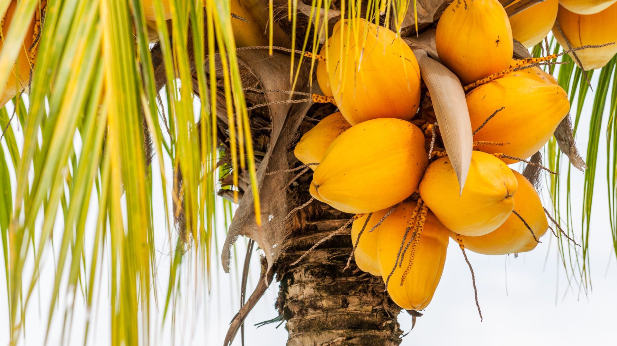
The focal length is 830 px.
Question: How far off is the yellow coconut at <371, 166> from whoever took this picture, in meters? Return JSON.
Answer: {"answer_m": 1.51}

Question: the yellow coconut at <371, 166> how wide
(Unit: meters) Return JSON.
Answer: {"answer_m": 0.16}

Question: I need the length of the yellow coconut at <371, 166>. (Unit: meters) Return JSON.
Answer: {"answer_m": 0.23}

